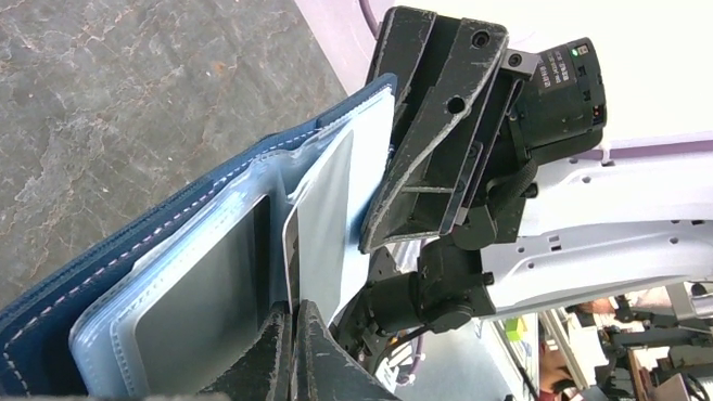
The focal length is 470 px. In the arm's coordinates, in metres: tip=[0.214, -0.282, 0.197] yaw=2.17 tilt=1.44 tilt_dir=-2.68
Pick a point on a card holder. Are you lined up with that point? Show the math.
Card holder: pixel (23, 338)
Going straight down, the gripper lands at: (47, 396)
Offset right in the picture ≈ -0.075 m
Offset up in the picture ≈ -0.029 m, after correcting for the viewing angle (in raw pixels, the point is above the landing spot)
Picture right, in the arm's axes = (cos(yaw), sin(yaw)) = (cos(2.17), sin(2.17)) = (-0.564, 0.826)
Picture up, in the arm's axes = (-sin(yaw), cos(yaw)) = (-0.826, -0.564)
Move = offset right · picture right + offset up · picture up = -0.075 · (-0.564, 0.826) + (-0.029) · (-0.826, -0.564) = (0.066, -0.046) m
New position = tip + move = (0.214, -0.282) + (0.066, -0.046) = (0.280, -0.328) m
Length of the move = √(0.066² + (-0.046)²) = 0.080 m
Lined up (within 0.02 m)? 0.080 ≥ 0.02, so no
